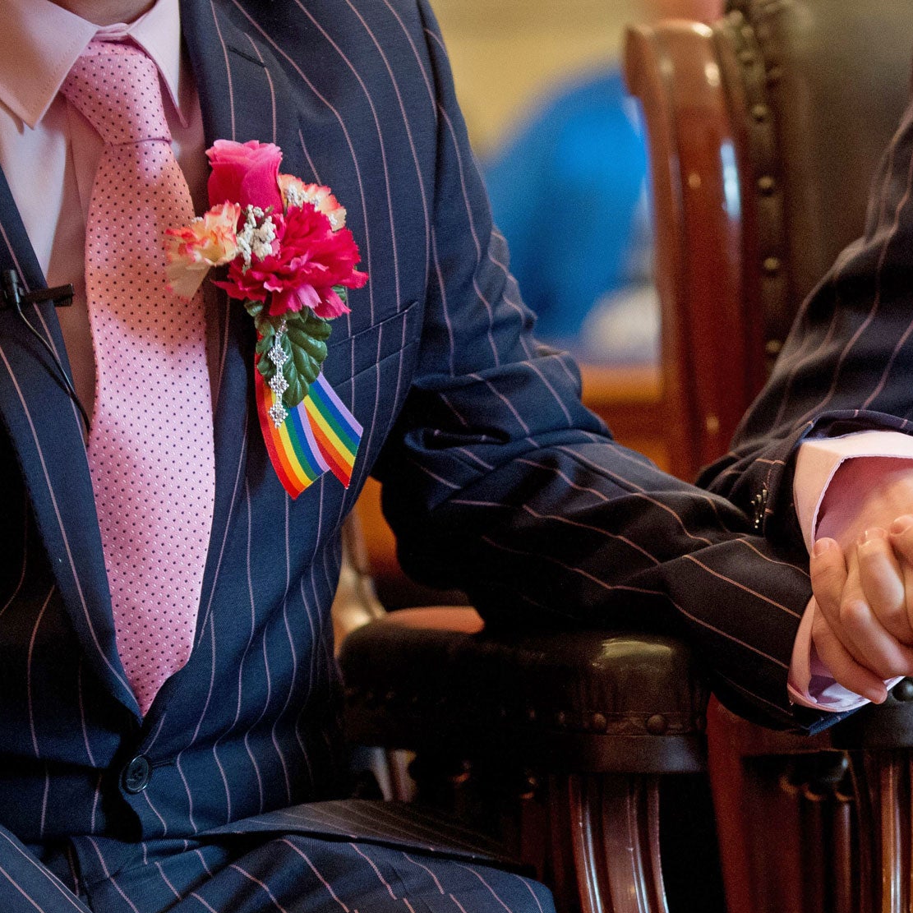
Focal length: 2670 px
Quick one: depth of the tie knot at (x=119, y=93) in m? About 1.41 m
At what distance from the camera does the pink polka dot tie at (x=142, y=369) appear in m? About 1.39 m
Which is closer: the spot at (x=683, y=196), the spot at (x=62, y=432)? The spot at (x=62, y=432)
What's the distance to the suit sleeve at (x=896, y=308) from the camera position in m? About 1.54 m
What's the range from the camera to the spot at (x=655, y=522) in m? About 1.46 m
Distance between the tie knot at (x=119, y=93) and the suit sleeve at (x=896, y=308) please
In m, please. About 0.44 m
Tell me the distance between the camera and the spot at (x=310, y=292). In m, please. About 1.40 m
